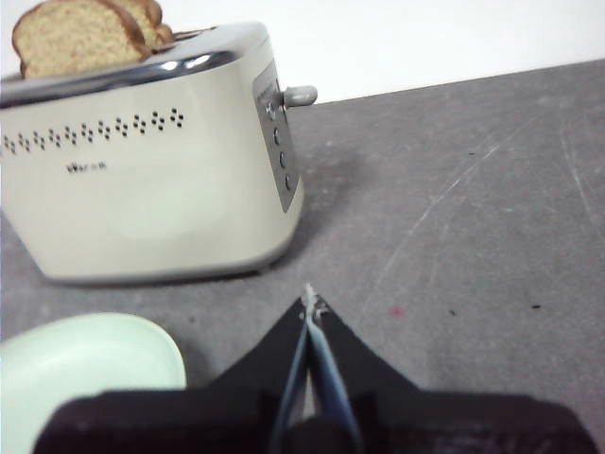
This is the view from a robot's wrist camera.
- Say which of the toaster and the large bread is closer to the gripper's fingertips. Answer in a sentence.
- The toaster — that one's closer.
